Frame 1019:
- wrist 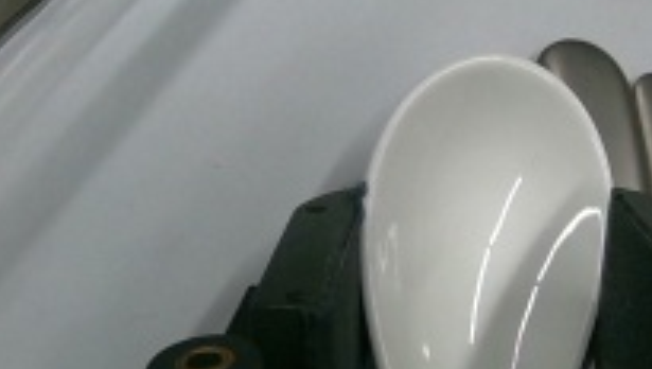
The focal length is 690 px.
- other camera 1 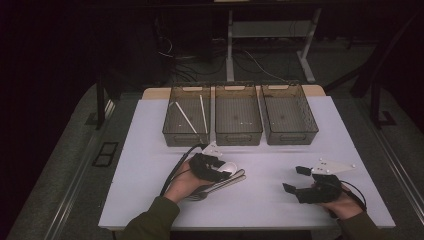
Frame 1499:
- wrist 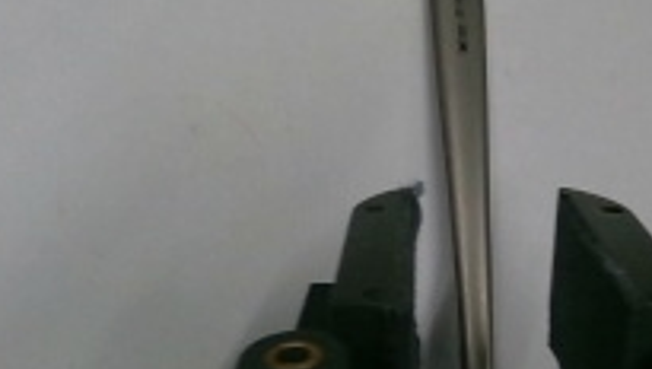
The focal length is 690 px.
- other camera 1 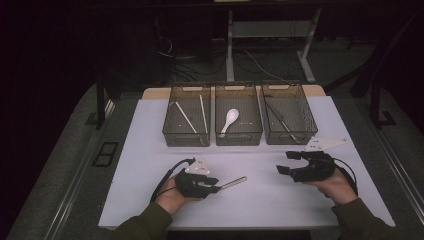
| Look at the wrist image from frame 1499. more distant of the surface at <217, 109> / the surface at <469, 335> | surface at <217, 109> |
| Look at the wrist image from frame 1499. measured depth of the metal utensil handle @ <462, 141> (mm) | 138 |
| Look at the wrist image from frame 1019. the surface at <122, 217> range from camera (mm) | 121 |
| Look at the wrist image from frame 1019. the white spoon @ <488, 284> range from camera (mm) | 93 |
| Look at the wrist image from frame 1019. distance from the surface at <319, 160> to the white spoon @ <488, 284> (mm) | 44 |
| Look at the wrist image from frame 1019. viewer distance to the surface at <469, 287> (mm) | 93 |
